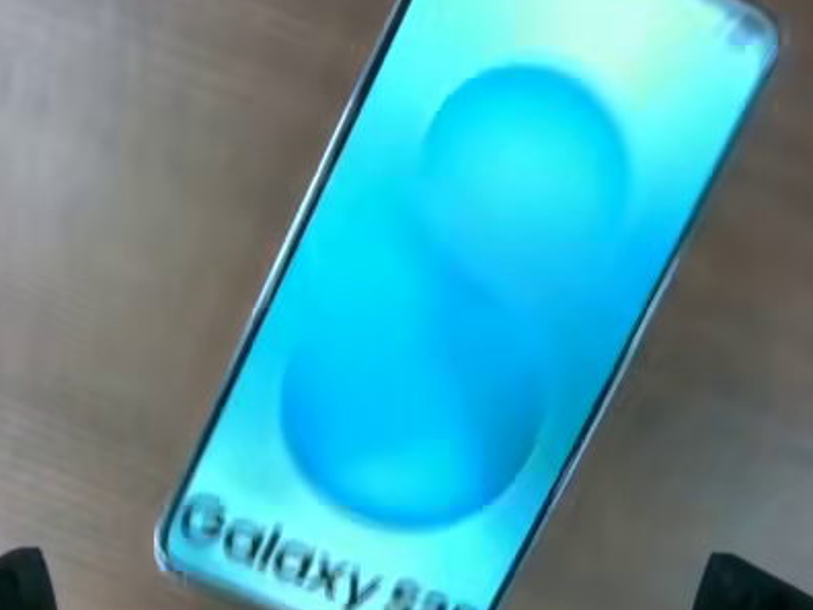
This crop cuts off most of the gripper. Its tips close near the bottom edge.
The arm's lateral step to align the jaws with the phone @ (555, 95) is 33 millimeters right.
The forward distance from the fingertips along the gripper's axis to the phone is 62 millimeters.
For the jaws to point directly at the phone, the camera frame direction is up.
